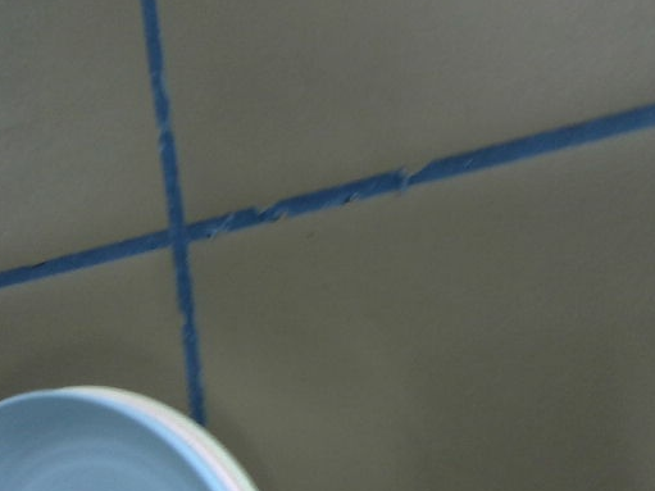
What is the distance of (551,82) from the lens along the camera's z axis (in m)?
0.273

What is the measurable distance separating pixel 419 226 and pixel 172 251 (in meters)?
0.137

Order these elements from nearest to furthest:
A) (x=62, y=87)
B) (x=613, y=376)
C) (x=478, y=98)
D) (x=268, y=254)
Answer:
(x=613, y=376)
(x=478, y=98)
(x=268, y=254)
(x=62, y=87)

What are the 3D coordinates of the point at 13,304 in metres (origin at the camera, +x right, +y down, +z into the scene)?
(-0.188, 0.035, 0.358)

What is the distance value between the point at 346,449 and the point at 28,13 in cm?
33.0

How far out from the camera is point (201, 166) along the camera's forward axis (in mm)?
327

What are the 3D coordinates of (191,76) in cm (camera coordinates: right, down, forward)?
(-7.6, -9.5, 33.6)

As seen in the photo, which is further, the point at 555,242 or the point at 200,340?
the point at 200,340

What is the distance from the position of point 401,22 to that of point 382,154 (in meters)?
0.068

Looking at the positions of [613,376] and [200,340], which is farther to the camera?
[200,340]

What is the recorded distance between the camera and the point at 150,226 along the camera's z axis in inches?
13.14

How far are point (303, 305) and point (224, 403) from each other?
0.066 meters

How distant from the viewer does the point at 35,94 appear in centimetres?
37.1

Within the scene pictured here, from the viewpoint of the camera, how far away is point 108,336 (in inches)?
13.15

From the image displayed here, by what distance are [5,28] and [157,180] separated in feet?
0.520

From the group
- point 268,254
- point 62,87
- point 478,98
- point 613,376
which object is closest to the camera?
point 613,376

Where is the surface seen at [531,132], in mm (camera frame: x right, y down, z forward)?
(94, -52, 273)

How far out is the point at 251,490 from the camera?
27.5 cm

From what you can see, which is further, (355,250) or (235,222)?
(235,222)

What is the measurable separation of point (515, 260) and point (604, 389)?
0.066 m

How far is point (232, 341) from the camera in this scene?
31.0 centimetres

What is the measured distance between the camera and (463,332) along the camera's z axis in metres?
0.273

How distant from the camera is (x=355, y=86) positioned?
0.304 metres
